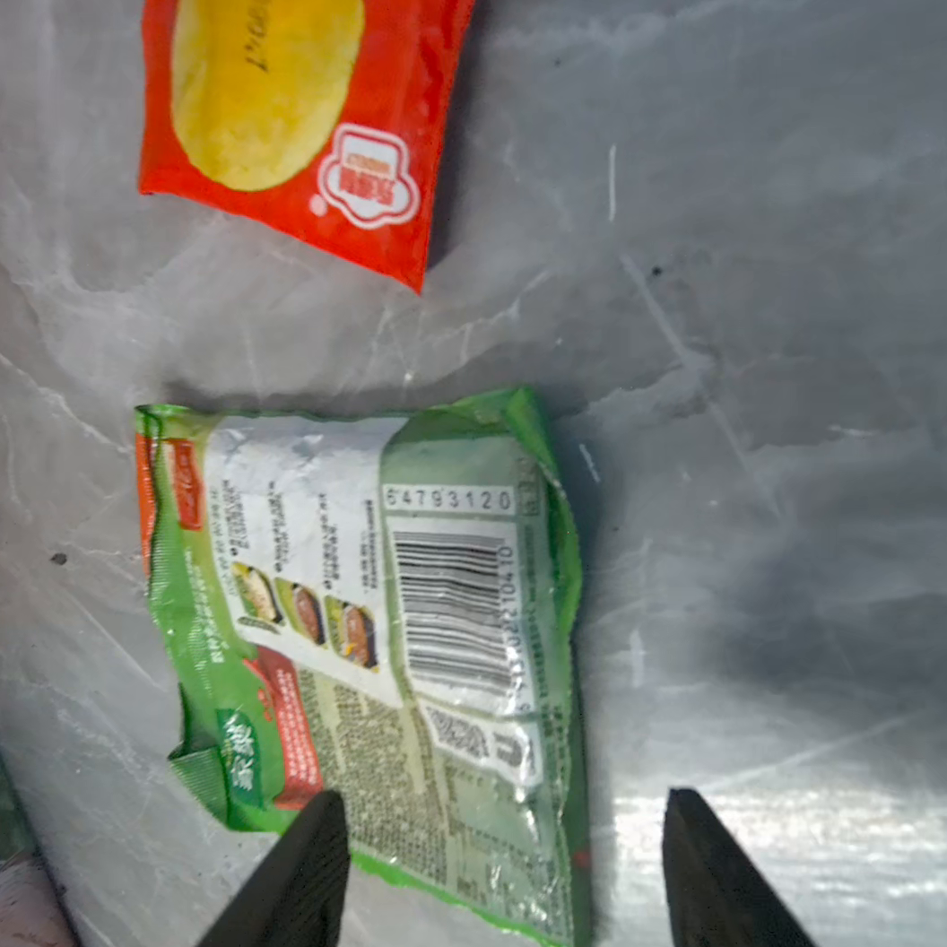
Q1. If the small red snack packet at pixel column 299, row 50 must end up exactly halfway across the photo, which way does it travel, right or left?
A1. Right.

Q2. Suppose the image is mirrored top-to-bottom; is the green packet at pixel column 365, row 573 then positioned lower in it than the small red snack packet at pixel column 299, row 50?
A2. No.

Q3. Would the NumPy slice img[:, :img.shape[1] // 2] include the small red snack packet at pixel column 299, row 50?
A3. Yes.

